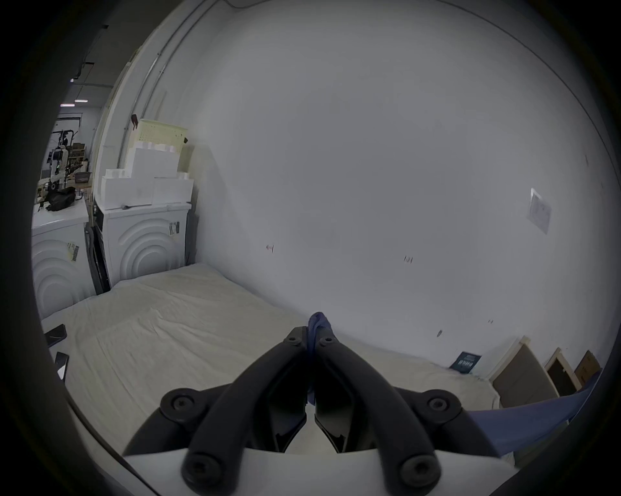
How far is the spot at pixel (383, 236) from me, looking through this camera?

around 740mm

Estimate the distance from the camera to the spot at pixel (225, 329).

around 636mm

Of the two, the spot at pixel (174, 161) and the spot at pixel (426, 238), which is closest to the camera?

the spot at pixel (426, 238)

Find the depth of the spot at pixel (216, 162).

around 986mm

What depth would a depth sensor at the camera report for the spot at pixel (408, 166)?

around 646mm

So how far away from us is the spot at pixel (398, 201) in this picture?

around 692mm

